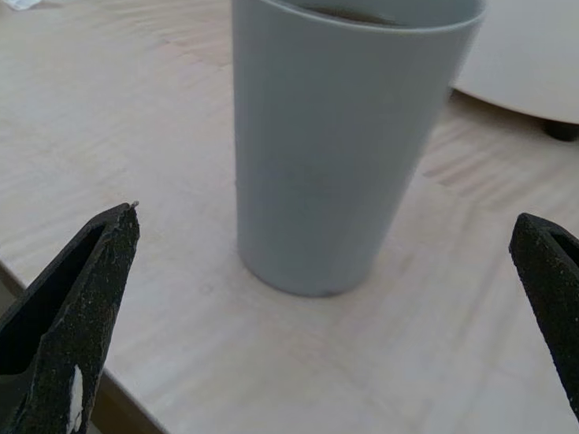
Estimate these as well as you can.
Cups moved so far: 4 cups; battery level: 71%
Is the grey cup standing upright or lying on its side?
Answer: Standing upright
Give an estimate of the distance between pixel (x=160, y=350) and the cup at (x=345, y=113). In m, please. Number only.
Answer: 0.103
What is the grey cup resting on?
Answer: The grey cup is resting on a pale, wood-patterned surface.
From where this photo was taken, how far away is the cup at (x=345, y=113)? In m, please. Number only.
Answer: 0.153
From where this photo was taken, how far away is pixel (x=2, y=159)? In m, please. Number only.
Answer: 0.254
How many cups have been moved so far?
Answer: 4 cups
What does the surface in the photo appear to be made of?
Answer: Wood or a wood-effect material
camera to pixel (x=569, y=308) distance pls
In m, please. Number only.
Answer: 0.096
